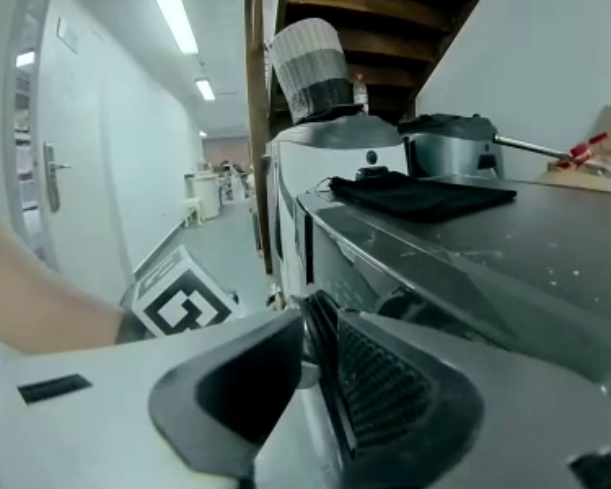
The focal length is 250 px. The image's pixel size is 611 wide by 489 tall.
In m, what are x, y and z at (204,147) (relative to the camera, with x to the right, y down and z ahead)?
(-1.698, -1.530, 3.686)

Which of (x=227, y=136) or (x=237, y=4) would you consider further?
(x=227, y=136)

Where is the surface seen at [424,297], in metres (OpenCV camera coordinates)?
(0.078, 0.038, 0.157)

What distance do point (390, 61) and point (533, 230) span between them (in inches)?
71.47

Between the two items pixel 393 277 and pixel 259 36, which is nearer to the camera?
pixel 393 277

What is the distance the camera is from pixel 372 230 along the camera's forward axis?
0.288 m

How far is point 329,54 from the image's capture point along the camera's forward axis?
83.8 centimetres

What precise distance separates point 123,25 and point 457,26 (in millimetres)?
2883

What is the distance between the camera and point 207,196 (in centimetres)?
381.9

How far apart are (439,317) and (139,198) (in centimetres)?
269.0

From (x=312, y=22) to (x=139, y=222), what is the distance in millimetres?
2262

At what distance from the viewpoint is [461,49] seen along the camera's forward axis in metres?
1.144

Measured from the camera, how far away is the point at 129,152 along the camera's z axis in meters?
1.944

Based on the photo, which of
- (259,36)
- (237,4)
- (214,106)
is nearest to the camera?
(259,36)

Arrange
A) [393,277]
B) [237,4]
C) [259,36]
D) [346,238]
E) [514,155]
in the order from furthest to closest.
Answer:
[237,4] → [259,36] → [514,155] → [346,238] → [393,277]

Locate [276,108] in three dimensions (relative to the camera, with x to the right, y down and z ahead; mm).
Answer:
(-230, -980, 1601)

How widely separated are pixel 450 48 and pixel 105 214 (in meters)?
2.808

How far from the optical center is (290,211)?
3.211 ft

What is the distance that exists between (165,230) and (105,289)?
61.74 inches

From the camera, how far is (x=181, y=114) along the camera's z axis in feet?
11.199

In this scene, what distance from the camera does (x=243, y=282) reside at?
201.0 cm

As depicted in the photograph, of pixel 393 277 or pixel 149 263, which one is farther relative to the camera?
pixel 149 263

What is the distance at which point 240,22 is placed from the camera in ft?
6.383
